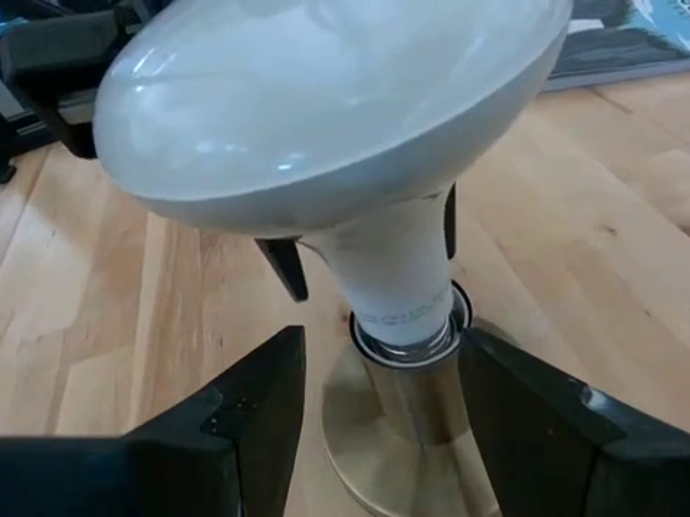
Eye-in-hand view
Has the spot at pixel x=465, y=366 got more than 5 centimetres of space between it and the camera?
yep
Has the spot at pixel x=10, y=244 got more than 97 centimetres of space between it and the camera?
nope
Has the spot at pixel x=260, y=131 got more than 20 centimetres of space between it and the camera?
nope
